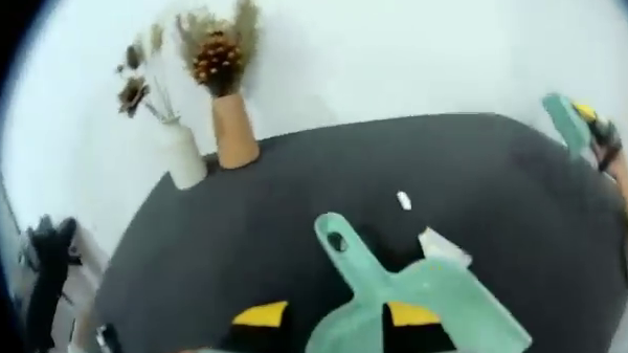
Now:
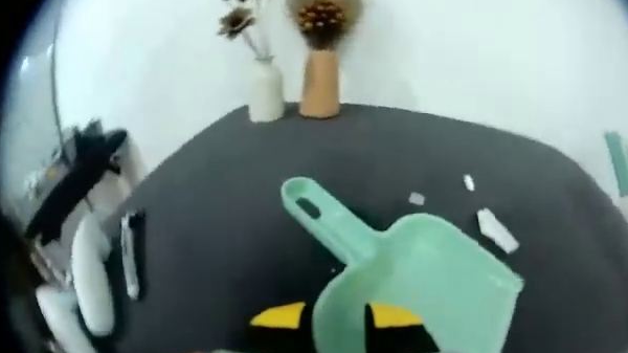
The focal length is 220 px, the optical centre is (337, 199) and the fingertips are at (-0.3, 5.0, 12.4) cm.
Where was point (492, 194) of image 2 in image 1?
[434, 198]
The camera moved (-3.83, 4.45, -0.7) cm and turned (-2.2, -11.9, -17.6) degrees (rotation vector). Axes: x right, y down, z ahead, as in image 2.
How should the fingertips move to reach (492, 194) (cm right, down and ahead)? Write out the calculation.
Match in image 1: (434, 198)
Lens distortion: too large to triangulate
Estimated depth ~ 23.8 cm
Right of the camera ~ 20.4 cm
Down from the camera ~ -0.7 cm
From the fingertips = (right, down, depth) - fingertips = (20.4, -0.7, 23.8) - (-0.3, 5.0, 12.4) = (20.7, -5.7, 11.4) cm
If I closed now, would that point be between the fingertips? no
